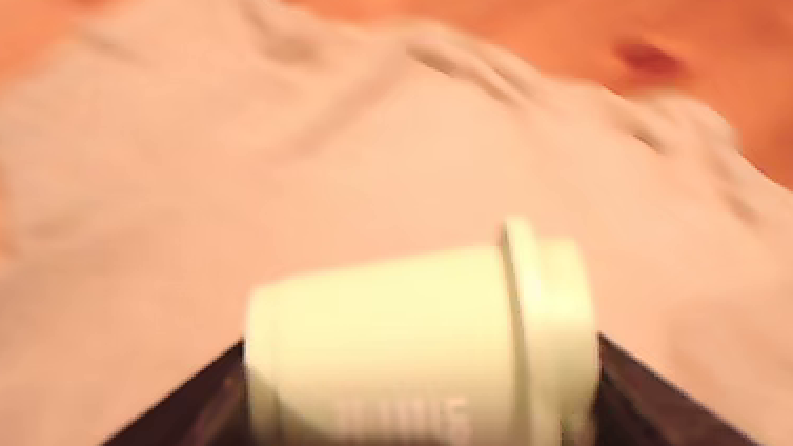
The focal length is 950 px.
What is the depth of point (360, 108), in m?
0.442
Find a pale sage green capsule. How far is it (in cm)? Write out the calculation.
Pixel: (425, 356)
Opposite edges: (247, 323), (598, 366)
Span in pixels = √((598 - 247)² + (366 - 323)²) = 354 px
Actual span ≈ 4.4 cm
Distance = focal length · actual span / span in pixels = 950 · 4.4 / 354 = 11.8 cm
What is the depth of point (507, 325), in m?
0.111
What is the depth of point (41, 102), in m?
0.446
